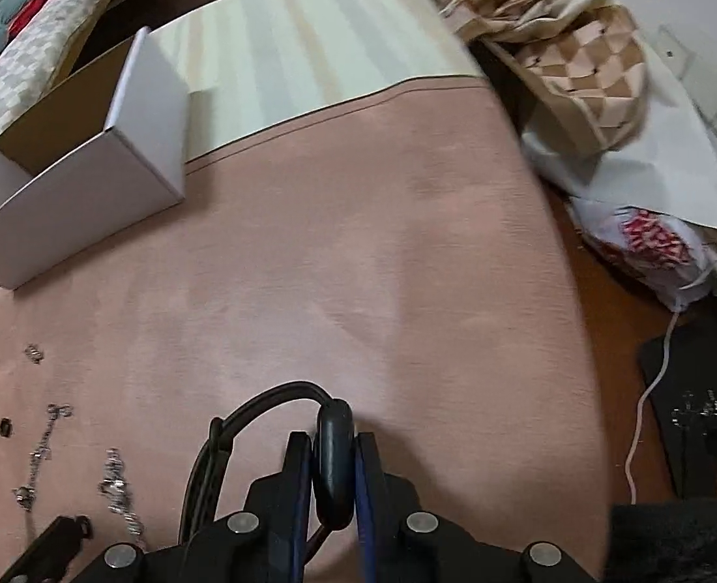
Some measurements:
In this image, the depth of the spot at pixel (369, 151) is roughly 210 mm.
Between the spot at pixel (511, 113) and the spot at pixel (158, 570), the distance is 782 mm.
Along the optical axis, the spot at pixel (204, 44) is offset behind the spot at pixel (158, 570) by 246 mm.
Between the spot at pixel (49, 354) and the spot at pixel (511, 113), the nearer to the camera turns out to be the spot at pixel (49, 354).
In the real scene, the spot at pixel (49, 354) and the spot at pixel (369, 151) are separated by 235 mm, point to point.
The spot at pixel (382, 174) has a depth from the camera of 202 mm.
